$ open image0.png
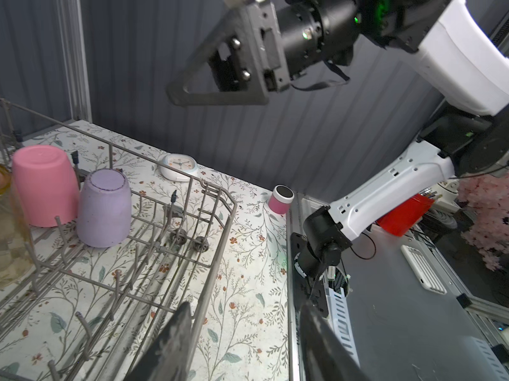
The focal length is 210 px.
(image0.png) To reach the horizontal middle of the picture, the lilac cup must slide right.
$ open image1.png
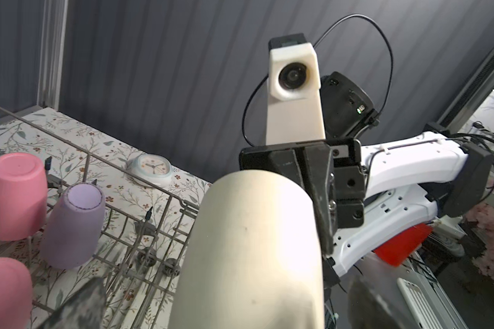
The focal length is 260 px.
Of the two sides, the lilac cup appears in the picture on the left.
